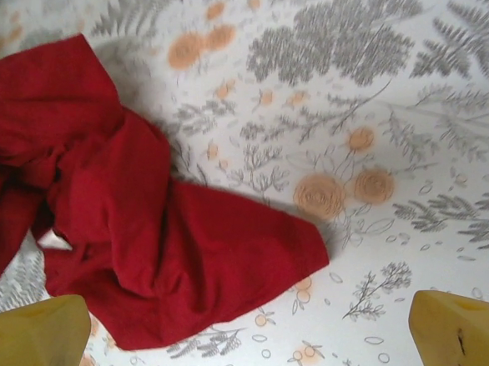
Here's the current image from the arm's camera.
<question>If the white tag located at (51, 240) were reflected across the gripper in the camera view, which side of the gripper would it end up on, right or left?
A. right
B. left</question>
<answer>A. right</answer>
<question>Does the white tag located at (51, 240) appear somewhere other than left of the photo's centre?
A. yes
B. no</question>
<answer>B. no</answer>
